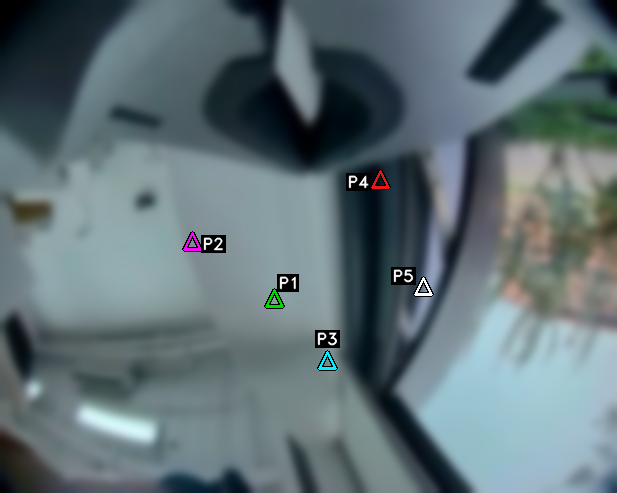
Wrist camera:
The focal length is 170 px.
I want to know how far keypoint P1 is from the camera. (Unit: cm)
25.5 cm from the camera.
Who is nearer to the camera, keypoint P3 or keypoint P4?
Keypoint P4 is closer to the camera.
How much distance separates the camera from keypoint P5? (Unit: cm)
About 29.4 cm.
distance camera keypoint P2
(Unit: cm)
19.8 cm, roughly.
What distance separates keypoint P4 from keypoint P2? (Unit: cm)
It comes to 25.9 cm.
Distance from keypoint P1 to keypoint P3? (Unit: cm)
About 21.6 cm apart.
